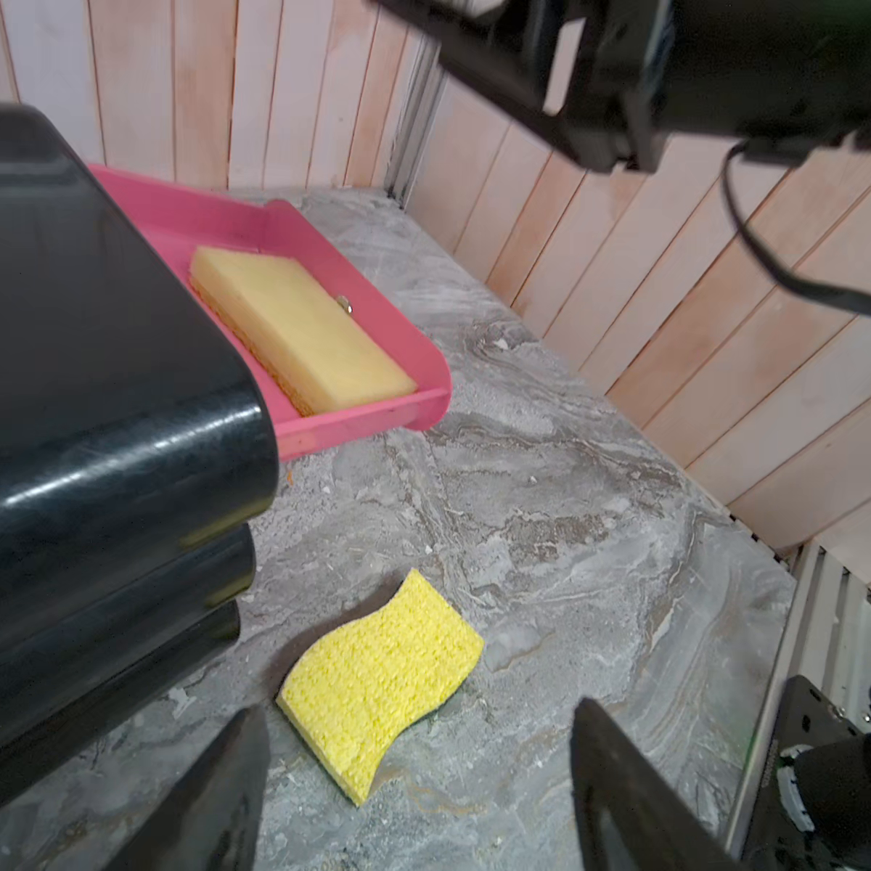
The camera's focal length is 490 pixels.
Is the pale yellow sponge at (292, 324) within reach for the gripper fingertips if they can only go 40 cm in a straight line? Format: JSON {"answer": true}
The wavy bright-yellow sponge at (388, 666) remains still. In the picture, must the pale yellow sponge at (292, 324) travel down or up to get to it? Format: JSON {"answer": "down"}
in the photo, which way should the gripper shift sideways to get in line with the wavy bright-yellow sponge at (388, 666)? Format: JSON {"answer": "left"}
